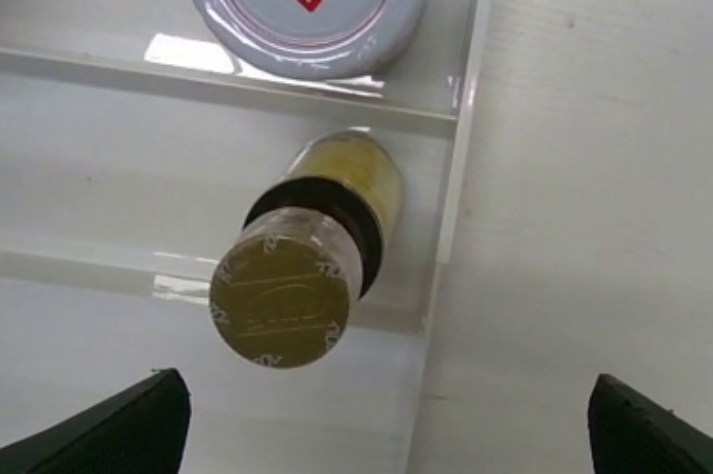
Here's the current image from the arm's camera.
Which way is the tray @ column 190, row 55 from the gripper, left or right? left
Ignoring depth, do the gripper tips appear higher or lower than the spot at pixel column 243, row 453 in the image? higher
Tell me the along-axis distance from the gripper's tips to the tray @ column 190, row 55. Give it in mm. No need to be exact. 164
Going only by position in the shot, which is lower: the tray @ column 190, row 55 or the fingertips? the fingertips
